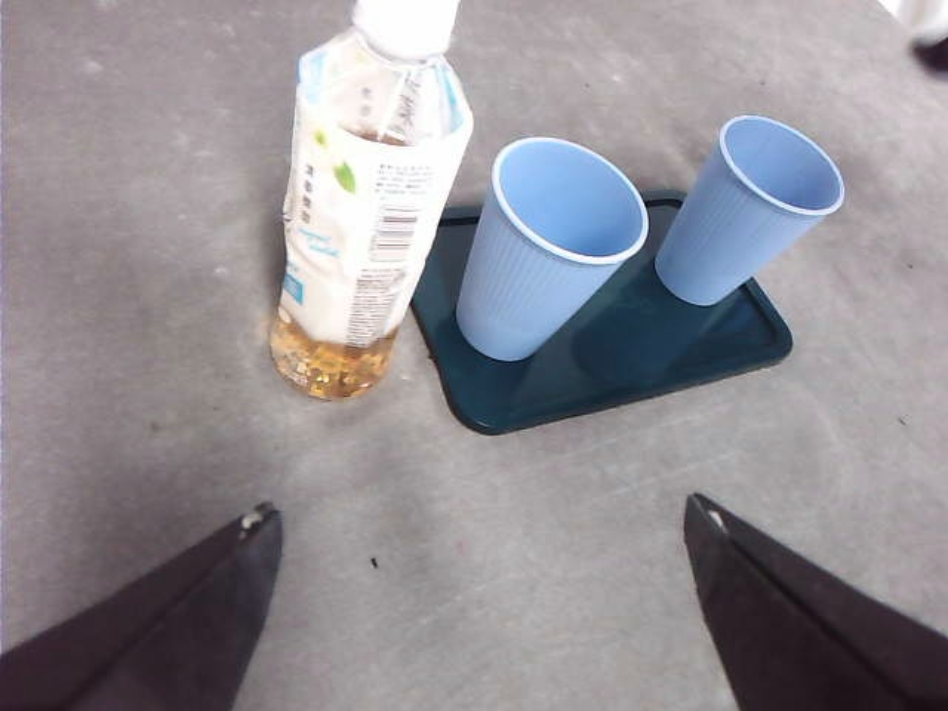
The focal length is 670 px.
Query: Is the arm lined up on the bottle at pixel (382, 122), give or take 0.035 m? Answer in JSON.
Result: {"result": false}
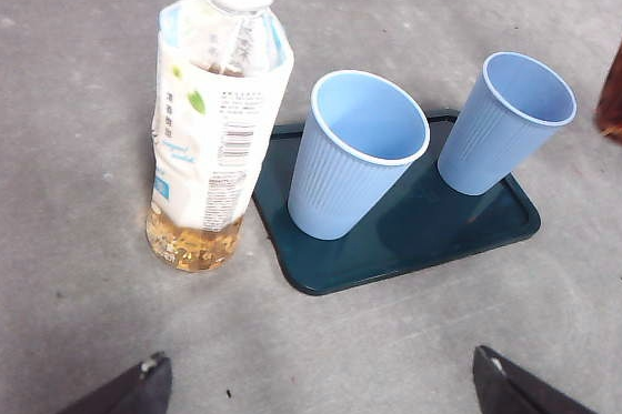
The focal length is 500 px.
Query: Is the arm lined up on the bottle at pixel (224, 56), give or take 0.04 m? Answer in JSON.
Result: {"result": false}
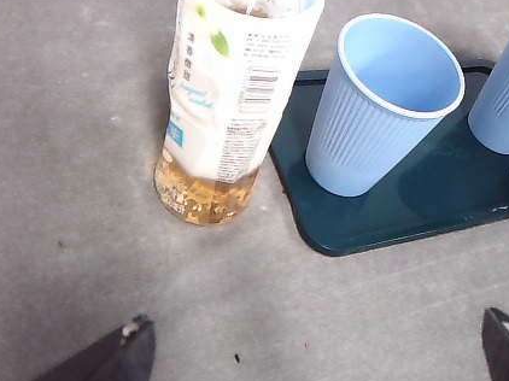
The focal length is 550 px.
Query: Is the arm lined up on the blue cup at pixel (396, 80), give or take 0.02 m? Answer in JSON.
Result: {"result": false}
